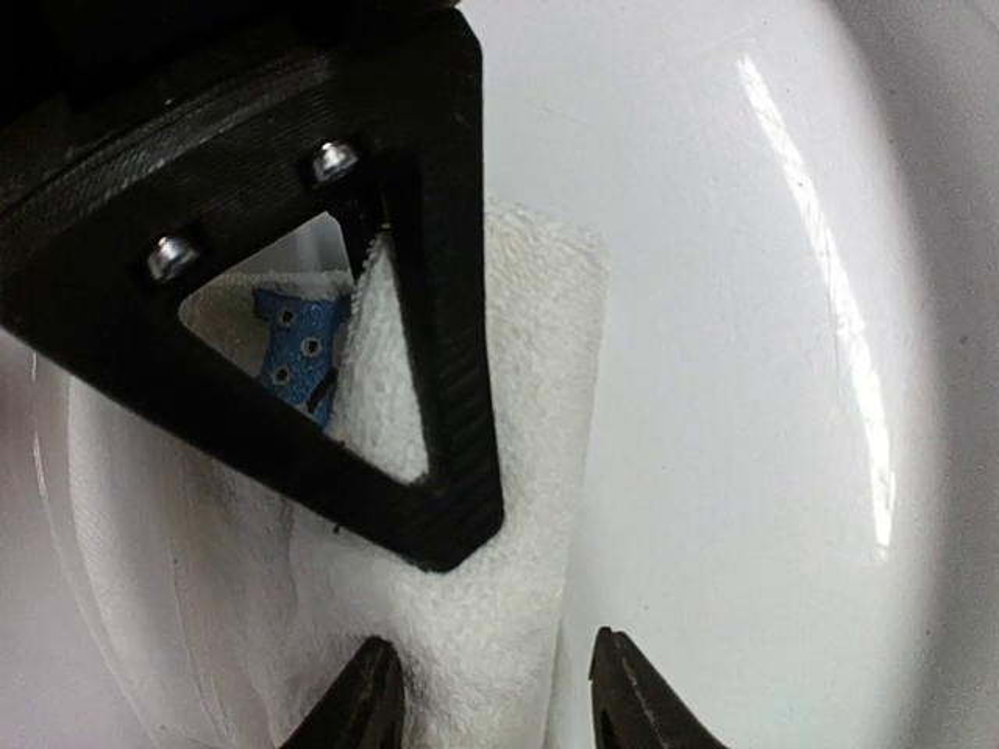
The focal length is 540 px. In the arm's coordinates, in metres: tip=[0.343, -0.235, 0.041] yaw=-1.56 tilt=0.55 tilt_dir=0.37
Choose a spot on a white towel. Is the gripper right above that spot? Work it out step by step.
White towel: pixel (227, 604)
Going straight down, the gripper lands at: (498, 660)
Offset right in the image ≈ -0.078 m
Offset up in the image ≈ -0.004 m
Image right, in the arm's axes = (cos(yaw), sin(yaw)) = (cos(-1.56), sin(-1.56)) = (0.011, -1.000)
Image up, in the arm's axes = (-sin(yaw), cos(yaw)) = (1.000, 0.011)
Move = offset right × image right + offset up × image up = -0.078 × (0.011, -1.000) + (-0.004) × (1.000, 0.011) = (-0.005, 0.078) m
New position = tip + move = (0.343, -0.235) + (-0.005, 0.078) = (0.338, -0.157) m
Length of the move = √((-0.005)² + 0.078²) = 0.078 m
Lined up (within 0.02 m)? 0.078 ≥ 0.02, so no
